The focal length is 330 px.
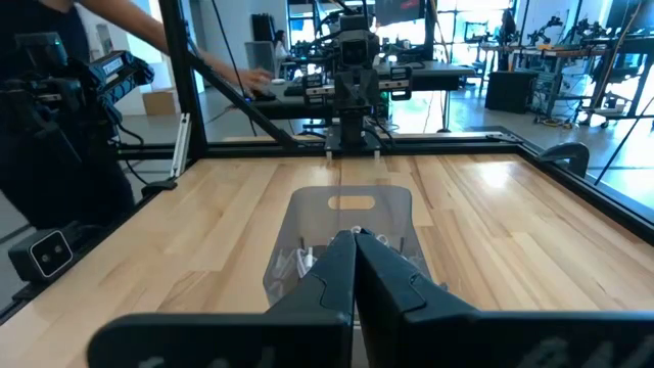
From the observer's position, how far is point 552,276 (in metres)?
0.362

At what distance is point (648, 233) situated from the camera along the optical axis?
41.8 cm

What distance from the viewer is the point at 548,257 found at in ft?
1.293

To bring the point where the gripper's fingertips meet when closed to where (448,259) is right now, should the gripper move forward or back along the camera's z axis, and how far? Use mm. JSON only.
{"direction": "forward", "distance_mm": 288}

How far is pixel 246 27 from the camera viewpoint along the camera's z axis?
4966 mm

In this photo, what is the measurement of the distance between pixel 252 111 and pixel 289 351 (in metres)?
0.721

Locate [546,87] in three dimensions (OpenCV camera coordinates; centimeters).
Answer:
(293.4, -130.7, 433.1)

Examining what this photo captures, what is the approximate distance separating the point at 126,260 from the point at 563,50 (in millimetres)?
5115

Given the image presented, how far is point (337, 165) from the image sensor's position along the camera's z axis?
0.705 metres

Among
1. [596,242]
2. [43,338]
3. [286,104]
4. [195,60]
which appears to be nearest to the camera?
[43,338]

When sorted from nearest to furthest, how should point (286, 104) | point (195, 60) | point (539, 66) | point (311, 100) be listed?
1. point (311, 100)
2. point (195, 60)
3. point (286, 104)
4. point (539, 66)

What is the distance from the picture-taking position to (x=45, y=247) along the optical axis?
14.95 inches

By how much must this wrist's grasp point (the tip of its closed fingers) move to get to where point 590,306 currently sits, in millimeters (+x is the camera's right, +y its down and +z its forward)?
(251, 99, 213)

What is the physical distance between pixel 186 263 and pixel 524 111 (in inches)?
207.27

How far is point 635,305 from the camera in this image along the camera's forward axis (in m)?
0.322

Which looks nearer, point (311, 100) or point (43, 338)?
point (43, 338)

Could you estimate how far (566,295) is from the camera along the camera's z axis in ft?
1.102

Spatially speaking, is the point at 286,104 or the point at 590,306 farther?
the point at 286,104

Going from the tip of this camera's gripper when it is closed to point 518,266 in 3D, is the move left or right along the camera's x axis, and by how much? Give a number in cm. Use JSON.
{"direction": "right", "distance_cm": 21.4}

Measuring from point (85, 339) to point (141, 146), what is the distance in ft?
1.978

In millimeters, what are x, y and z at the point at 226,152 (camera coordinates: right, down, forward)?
(-227, -78, 769)

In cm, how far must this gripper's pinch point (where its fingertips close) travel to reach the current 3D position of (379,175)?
54.4

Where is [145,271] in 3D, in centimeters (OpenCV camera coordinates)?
(-21.4, 10.2, 39.5)

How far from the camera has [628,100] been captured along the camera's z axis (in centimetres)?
384.4

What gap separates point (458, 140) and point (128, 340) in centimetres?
82.7

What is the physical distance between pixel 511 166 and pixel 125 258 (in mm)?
692

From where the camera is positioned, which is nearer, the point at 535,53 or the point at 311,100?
the point at 311,100
